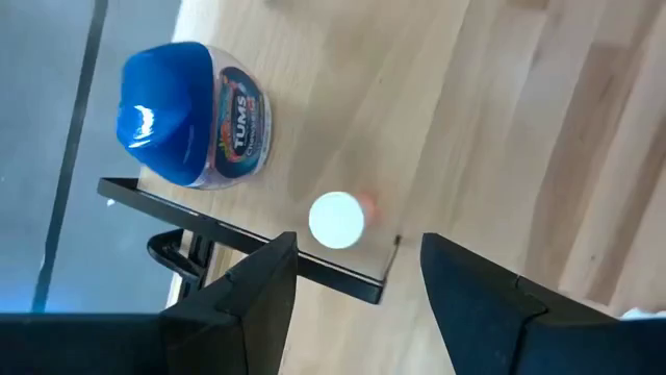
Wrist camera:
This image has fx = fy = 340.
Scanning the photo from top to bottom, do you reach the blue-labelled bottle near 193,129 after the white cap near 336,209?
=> no
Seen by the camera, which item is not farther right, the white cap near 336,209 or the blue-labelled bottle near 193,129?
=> the blue-labelled bottle
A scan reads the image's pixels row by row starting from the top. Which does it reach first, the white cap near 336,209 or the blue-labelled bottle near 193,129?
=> the blue-labelled bottle
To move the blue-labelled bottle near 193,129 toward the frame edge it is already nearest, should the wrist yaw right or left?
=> right
